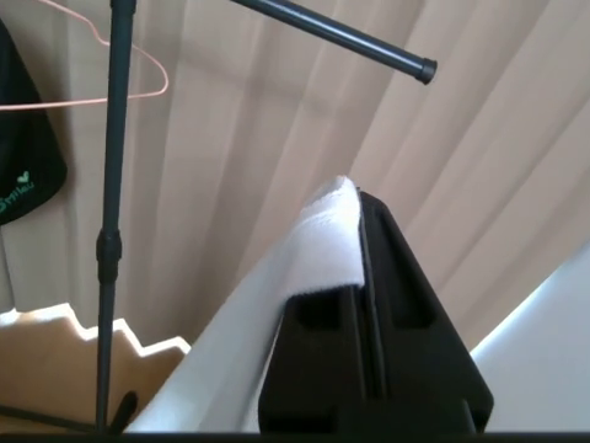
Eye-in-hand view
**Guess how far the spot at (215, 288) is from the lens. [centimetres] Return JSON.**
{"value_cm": 119.8}

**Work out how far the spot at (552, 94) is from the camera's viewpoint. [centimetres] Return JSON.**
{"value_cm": 70.0}

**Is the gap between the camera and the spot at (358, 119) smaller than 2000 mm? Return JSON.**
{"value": true}

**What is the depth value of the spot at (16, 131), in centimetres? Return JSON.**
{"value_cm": 67.3}

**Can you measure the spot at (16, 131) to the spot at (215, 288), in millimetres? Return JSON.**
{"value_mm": 665}

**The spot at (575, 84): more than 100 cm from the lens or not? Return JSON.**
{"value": false}

